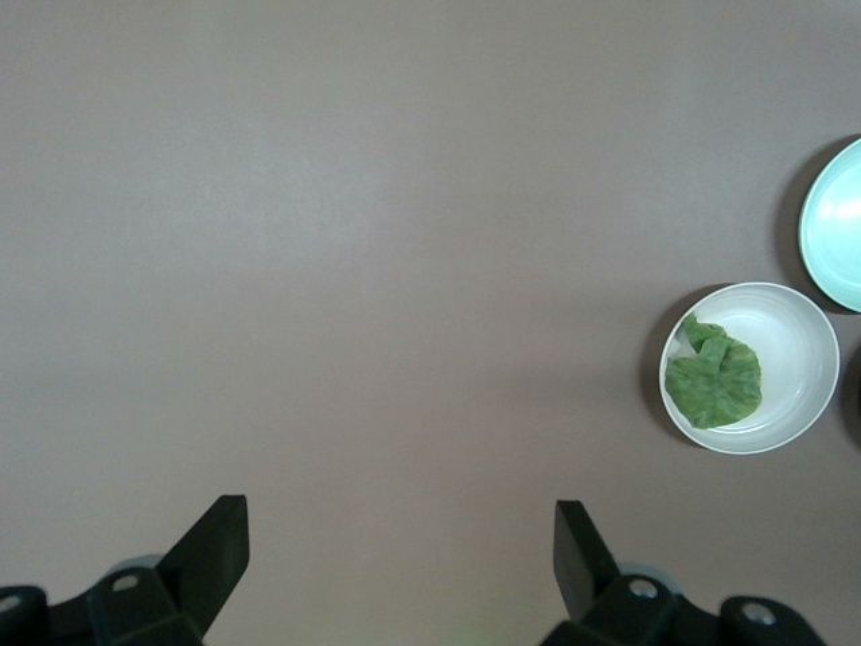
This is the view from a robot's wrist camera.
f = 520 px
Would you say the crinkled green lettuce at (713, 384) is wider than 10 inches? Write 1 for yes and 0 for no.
0
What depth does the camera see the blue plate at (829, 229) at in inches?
22.1
